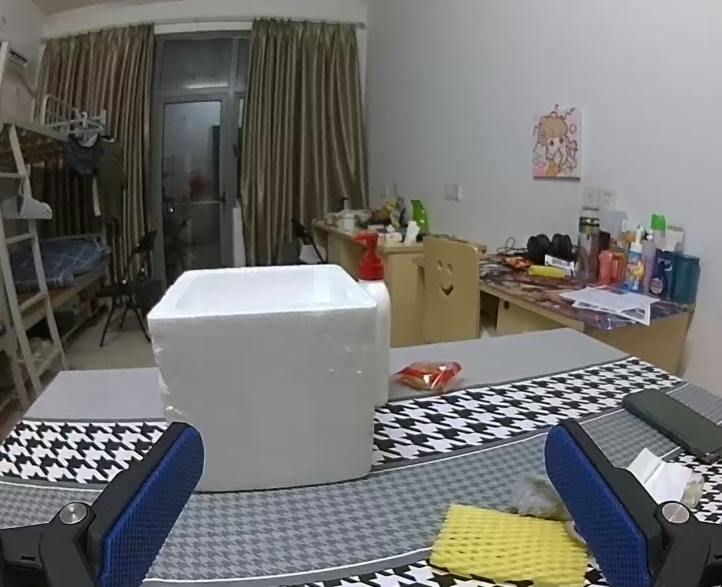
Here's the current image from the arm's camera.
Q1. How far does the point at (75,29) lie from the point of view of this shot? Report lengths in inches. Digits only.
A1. 106.8

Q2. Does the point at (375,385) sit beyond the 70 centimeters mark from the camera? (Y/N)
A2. N

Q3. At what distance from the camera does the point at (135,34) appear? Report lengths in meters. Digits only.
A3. 2.938

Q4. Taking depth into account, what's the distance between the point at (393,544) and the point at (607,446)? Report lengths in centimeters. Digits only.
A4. 25.7

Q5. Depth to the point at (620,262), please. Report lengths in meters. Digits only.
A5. 1.171

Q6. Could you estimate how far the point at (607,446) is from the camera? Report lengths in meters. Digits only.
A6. 0.360

